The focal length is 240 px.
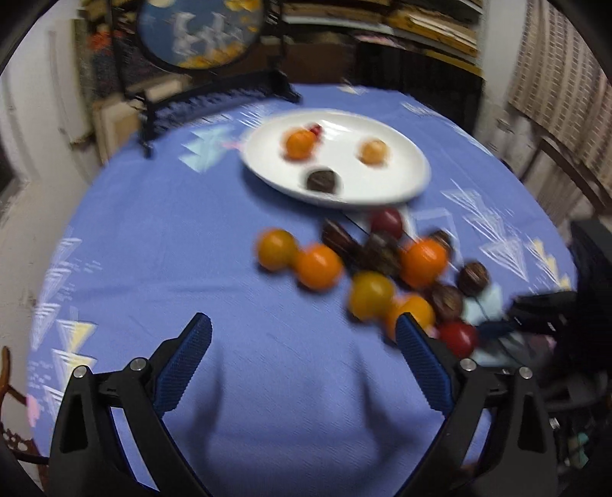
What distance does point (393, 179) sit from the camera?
0.951ft

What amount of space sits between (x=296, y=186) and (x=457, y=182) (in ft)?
0.868

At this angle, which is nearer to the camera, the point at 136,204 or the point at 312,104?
the point at 136,204

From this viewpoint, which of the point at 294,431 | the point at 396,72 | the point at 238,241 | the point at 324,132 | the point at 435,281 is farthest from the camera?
the point at 396,72

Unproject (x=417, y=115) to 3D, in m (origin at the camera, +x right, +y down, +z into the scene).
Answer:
(0.297, -0.353, 0.483)

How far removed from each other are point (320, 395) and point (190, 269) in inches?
6.23

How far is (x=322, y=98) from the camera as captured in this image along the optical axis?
0.536 metres

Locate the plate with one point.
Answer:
[413, 184]

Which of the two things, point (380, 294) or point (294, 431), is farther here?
point (380, 294)

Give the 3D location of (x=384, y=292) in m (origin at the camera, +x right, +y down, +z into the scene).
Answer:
(0.060, 0.030, 0.164)

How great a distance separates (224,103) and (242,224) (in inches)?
15.99

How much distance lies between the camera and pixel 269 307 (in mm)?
184

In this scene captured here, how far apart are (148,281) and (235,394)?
135mm

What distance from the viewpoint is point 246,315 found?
0.179m

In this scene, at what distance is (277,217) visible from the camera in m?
0.247

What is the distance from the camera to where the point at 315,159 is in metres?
0.312

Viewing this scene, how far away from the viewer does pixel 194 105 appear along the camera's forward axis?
0.409m

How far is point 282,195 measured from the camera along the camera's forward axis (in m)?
0.271
